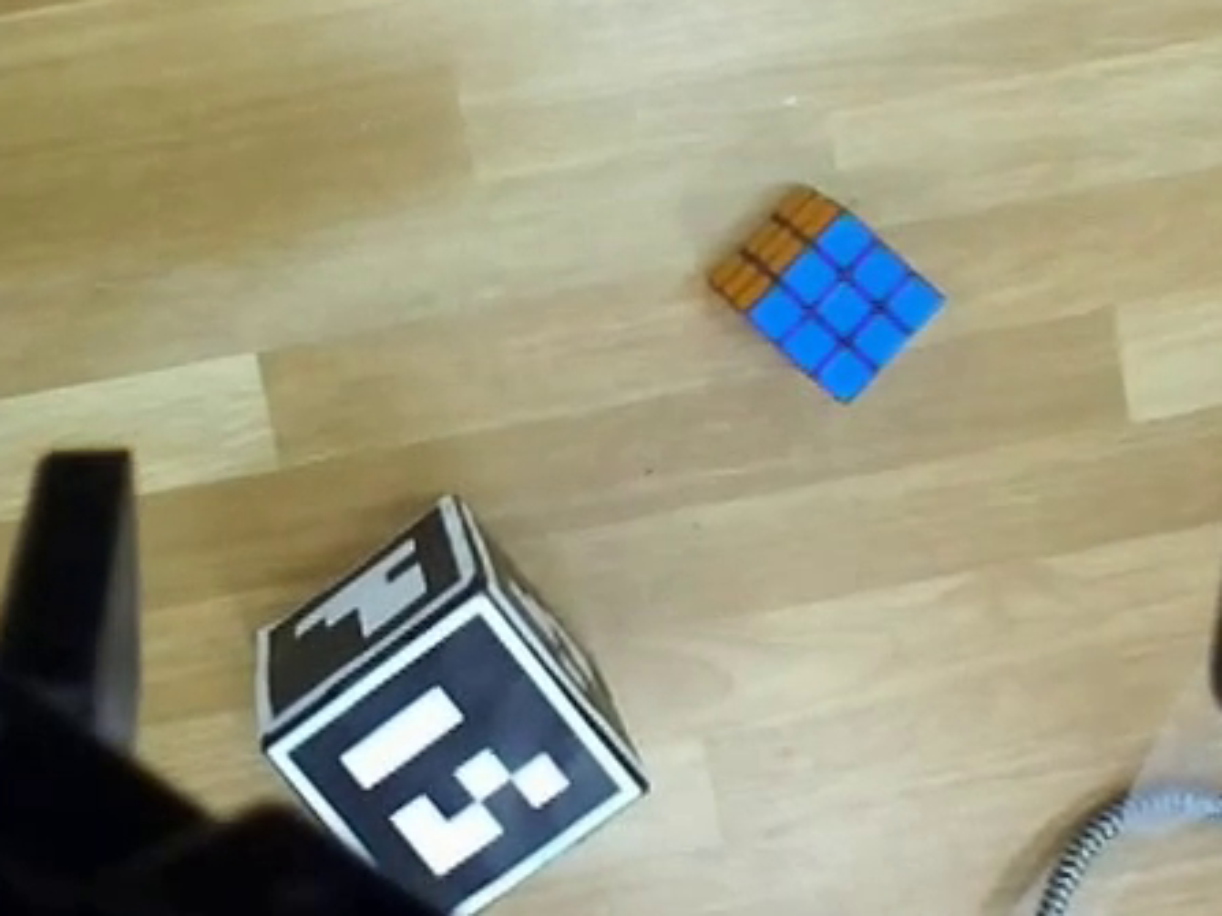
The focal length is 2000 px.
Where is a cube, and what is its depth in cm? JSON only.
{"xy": [452, 756], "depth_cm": 38.6}
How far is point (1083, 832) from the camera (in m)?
0.46
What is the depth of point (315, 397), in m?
0.44
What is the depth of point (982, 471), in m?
0.45
